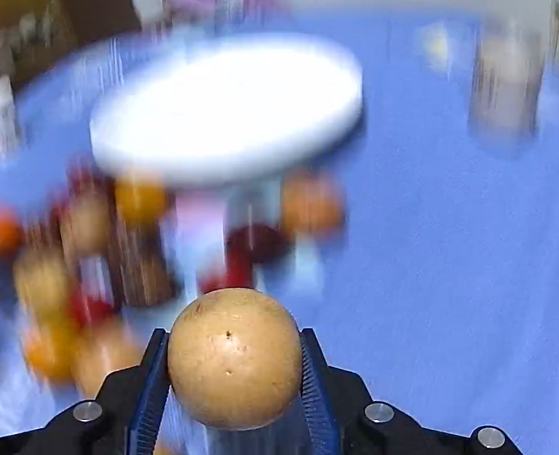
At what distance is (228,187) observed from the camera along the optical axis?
29.4cm

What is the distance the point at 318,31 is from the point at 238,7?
0.655 m

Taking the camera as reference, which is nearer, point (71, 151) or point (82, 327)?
point (82, 327)

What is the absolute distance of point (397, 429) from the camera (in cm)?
7.2

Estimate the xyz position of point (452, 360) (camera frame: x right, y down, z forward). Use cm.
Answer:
(8.9, 6.5, 17.3)

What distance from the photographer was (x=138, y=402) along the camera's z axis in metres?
0.080

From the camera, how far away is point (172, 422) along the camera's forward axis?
0.168 meters

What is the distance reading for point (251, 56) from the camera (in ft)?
1.390

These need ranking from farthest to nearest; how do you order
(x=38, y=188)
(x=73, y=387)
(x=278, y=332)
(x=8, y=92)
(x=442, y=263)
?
(x=8, y=92)
(x=38, y=188)
(x=442, y=263)
(x=73, y=387)
(x=278, y=332)

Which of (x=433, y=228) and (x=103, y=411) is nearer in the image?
(x=103, y=411)

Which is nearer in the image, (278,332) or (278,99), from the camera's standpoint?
(278,332)

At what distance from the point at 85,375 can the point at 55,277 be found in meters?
0.078

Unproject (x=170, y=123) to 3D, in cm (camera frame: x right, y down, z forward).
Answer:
(-10.9, -10.6, 37.2)

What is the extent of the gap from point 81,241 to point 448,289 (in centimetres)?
23.0

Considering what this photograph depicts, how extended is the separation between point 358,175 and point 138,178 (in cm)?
16.3

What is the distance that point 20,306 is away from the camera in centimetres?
23.2

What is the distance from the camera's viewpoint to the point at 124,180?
26.3cm

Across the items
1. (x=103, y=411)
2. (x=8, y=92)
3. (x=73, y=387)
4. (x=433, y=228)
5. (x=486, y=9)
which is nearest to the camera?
(x=103, y=411)

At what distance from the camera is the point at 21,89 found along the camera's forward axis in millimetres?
1061

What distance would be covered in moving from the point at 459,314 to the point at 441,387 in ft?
0.146

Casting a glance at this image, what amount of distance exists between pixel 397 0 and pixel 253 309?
143.6cm

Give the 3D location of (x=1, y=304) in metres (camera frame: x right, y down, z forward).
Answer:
(-0.210, 0.058, 0.234)

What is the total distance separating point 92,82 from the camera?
55.0cm
